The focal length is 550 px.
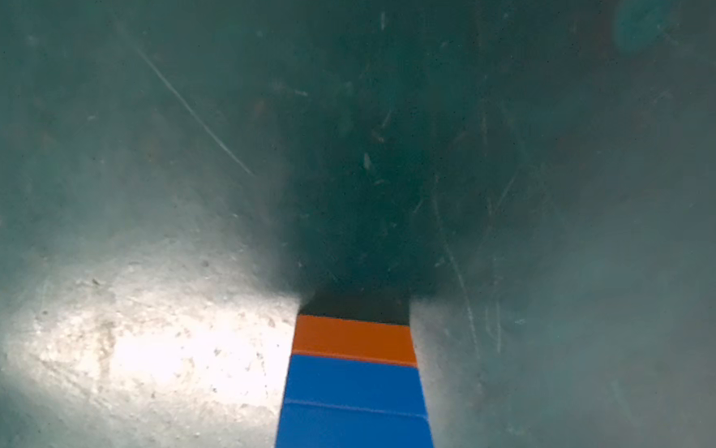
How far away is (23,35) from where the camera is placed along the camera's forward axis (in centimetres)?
12.9

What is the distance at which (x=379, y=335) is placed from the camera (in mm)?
144

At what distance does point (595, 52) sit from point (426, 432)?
0.089 metres

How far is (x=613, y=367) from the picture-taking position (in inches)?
6.25

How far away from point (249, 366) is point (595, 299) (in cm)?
9.7

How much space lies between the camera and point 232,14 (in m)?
0.131

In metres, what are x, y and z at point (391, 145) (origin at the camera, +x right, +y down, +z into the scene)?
(0.007, -0.017, 0.140)

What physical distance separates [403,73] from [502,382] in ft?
0.279

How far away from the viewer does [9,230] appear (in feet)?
0.462

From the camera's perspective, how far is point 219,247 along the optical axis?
14.4 centimetres

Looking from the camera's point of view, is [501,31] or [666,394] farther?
[666,394]

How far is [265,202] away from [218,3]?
0.044m

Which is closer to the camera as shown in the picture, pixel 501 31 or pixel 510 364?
pixel 501 31

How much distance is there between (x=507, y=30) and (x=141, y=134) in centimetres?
9.0

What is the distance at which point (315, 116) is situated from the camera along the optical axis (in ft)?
0.450

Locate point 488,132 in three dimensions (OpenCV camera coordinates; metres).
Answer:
(0.031, -0.020, 0.140)

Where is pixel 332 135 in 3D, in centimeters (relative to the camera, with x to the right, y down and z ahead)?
(-0.7, -1.9, 13.8)

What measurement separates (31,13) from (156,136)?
1.48 inches

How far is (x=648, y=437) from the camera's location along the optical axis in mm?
166

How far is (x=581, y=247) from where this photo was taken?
0.149 m

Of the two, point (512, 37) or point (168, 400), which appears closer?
point (512, 37)
